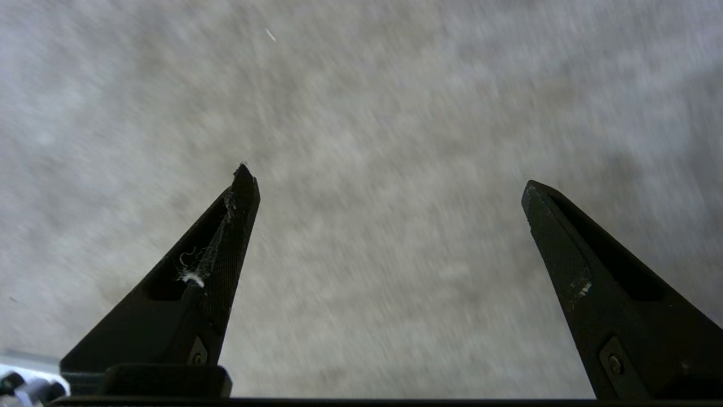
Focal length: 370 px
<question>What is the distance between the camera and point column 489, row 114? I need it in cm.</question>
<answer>31 cm</answer>
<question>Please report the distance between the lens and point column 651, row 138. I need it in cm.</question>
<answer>28 cm</answer>
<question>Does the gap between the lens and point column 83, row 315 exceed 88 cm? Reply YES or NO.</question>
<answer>NO</answer>
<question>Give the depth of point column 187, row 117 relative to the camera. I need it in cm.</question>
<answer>40 cm</answer>
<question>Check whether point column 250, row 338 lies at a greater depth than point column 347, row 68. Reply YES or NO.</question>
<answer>YES</answer>
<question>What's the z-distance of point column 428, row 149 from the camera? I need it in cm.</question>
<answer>34 cm</answer>
